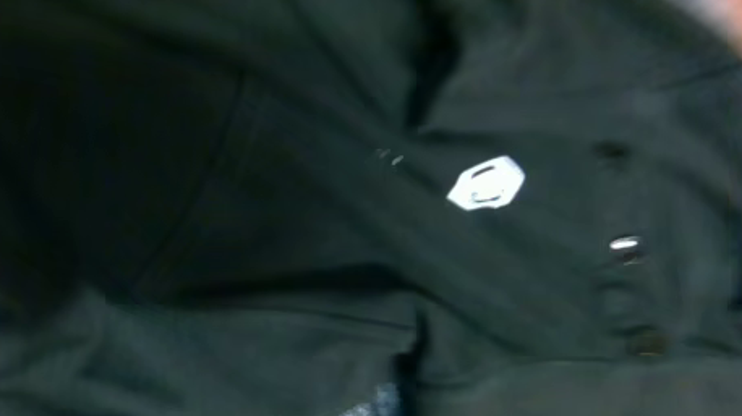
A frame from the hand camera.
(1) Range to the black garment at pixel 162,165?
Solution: The depth is 0.166 m.
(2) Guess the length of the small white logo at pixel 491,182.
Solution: It's 0.029 m long.
